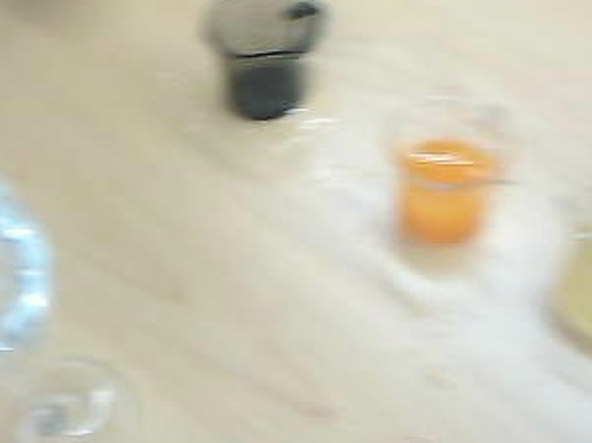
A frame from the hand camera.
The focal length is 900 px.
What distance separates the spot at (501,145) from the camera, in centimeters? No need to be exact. It's 52 cm away.
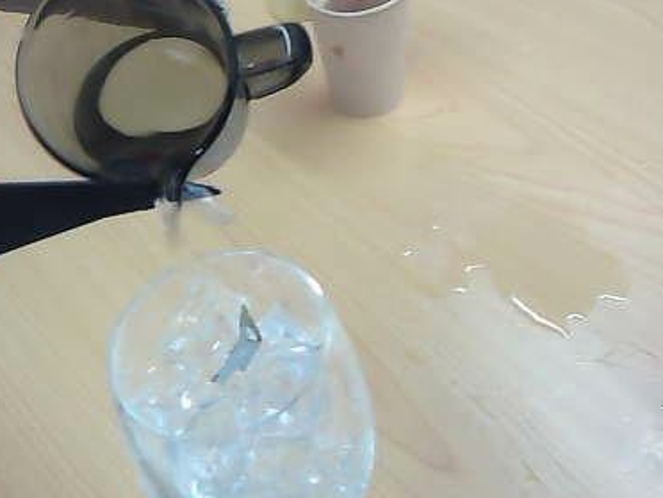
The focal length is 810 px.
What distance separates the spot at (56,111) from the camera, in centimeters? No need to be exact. It's 22 cm away.
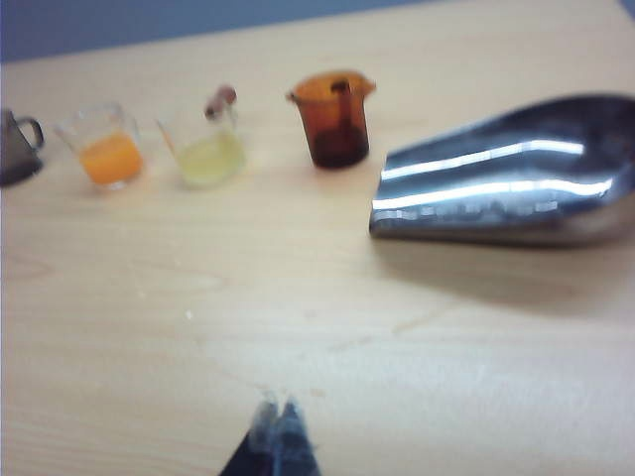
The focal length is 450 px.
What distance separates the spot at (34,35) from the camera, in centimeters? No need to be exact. It's 88 cm away.
